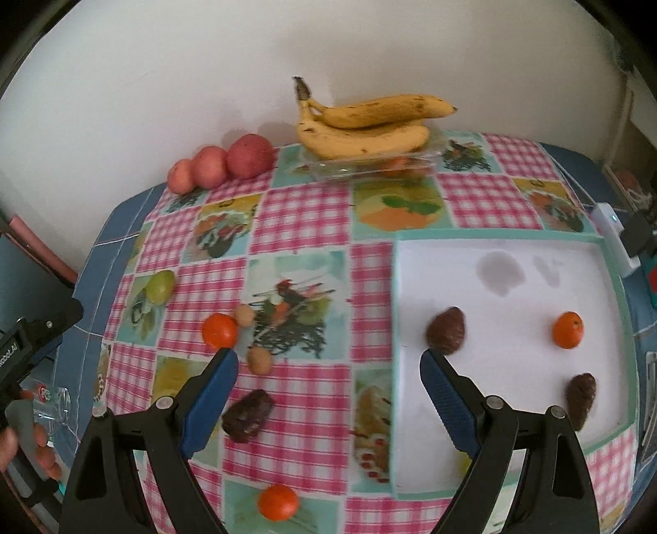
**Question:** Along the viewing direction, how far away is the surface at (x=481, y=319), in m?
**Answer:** around 0.199 metres

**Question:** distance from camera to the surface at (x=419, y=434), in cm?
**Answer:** around 16.9 centimetres

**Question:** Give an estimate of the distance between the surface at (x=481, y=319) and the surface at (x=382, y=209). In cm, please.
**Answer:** around 16.6 centimetres

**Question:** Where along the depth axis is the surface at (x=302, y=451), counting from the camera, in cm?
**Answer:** around 18.4 centimetres

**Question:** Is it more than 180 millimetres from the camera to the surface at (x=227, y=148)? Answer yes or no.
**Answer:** yes

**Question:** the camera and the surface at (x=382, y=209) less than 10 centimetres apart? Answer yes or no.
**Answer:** no

